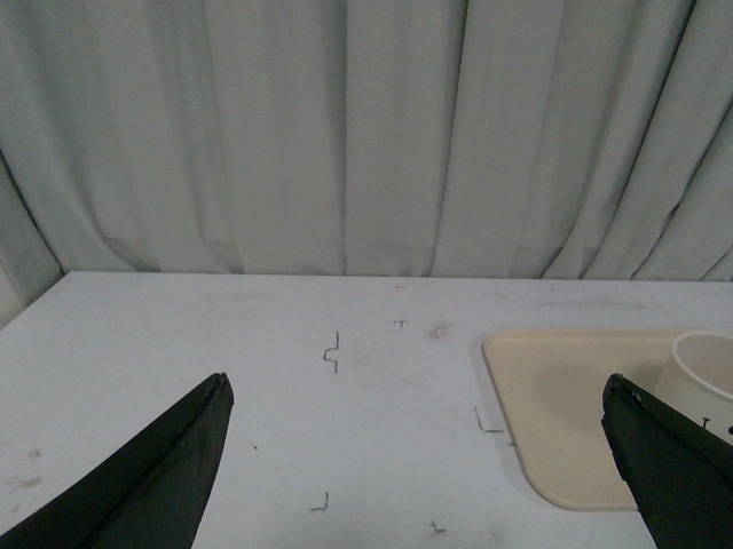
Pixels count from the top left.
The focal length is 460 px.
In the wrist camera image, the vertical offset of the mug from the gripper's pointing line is 17.2 cm down.
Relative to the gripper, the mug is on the right.
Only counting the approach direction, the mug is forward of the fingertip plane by 18.9 cm.
